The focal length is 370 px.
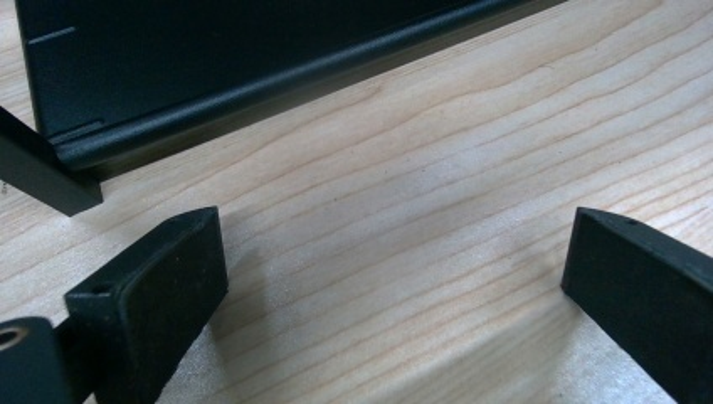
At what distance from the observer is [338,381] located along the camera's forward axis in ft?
0.29

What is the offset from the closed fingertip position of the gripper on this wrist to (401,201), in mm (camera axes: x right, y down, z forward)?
(4, -8, -4)

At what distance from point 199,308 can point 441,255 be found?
63 mm

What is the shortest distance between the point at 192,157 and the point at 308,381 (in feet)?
0.25

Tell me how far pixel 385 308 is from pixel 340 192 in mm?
36

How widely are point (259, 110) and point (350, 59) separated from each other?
3.3cm

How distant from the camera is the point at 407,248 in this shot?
10.3 cm

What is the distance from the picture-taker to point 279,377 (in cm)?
8.9

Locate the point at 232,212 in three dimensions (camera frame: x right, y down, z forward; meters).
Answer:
(-0.036, 0.003, 0.107)

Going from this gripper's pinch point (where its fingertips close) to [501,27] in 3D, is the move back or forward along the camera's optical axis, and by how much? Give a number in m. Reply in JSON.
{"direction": "forward", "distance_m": 0.028}

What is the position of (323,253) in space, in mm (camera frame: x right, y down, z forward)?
(-9, 14, 102)

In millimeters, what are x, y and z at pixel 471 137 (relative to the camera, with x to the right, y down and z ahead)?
(38, -21, 119)

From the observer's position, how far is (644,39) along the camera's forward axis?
140 millimetres

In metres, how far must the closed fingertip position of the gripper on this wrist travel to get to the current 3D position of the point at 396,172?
0.02

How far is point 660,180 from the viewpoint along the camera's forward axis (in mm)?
113

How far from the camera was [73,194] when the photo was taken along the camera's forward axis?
0.10 m

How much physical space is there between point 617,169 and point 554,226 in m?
0.03

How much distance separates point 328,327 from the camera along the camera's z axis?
9.4cm

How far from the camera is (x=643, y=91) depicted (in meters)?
0.13

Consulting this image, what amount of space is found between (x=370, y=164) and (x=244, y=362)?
6.6 centimetres

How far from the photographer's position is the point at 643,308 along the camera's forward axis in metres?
0.07

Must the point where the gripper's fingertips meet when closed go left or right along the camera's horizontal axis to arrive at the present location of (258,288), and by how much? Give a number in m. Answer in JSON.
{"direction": "left", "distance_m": 0.036}
